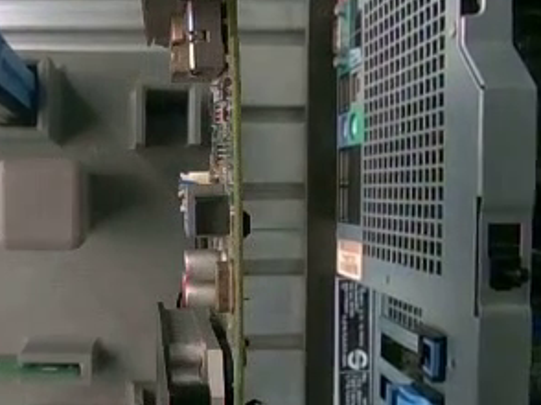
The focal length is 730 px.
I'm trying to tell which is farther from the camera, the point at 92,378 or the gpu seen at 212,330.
point at 92,378

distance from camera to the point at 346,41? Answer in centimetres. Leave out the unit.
35.3

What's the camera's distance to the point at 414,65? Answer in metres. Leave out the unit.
0.275

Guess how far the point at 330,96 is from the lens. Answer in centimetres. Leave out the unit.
36.9

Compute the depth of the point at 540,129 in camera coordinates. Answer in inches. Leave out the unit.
15.3

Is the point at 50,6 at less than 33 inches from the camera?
yep

